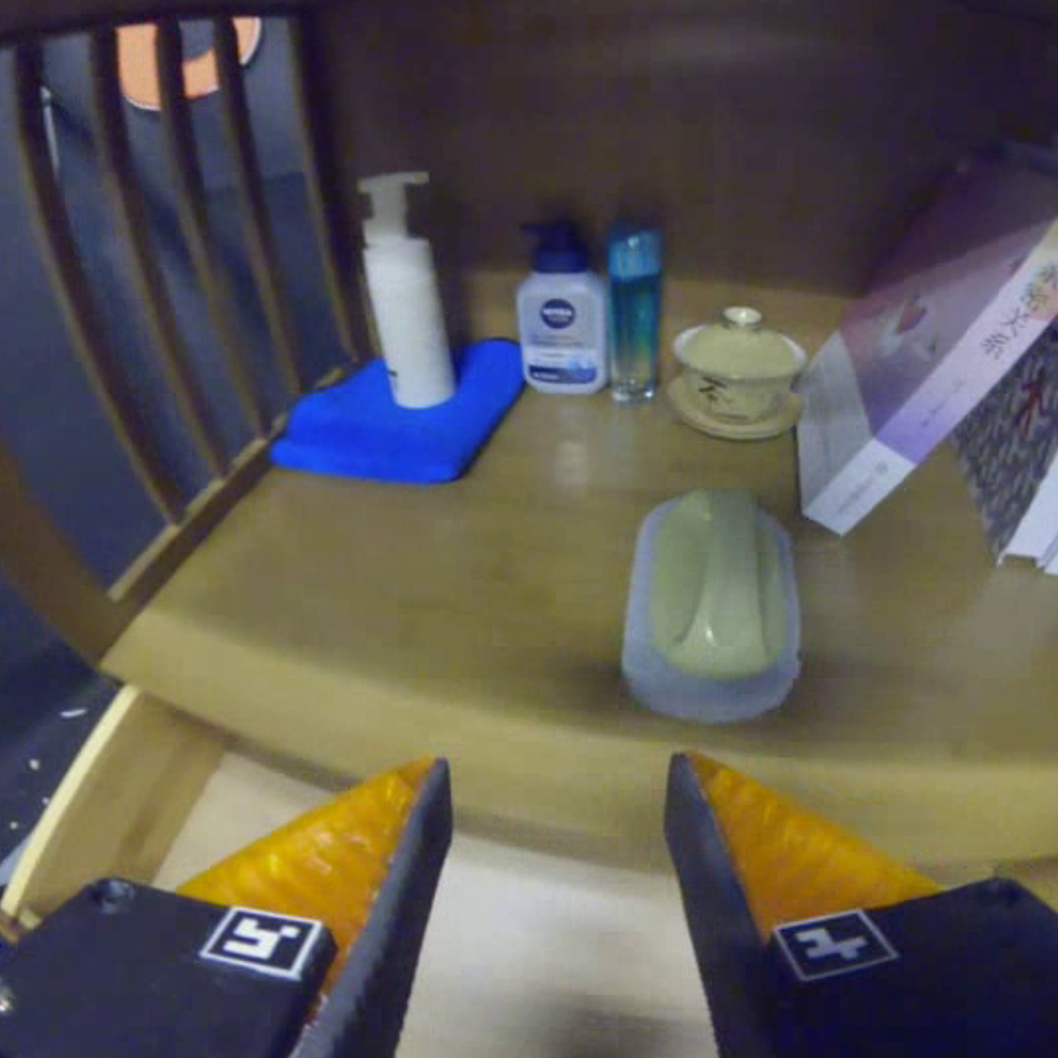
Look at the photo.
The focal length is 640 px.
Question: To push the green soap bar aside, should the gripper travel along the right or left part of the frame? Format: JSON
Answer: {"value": "right"}

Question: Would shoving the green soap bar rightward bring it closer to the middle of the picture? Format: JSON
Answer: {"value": "no"}

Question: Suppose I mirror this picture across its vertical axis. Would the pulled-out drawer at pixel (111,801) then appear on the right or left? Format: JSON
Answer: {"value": "right"}

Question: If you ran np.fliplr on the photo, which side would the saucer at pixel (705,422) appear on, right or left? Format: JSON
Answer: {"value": "left"}

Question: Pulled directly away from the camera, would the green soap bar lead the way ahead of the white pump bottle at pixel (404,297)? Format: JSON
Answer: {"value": "no"}

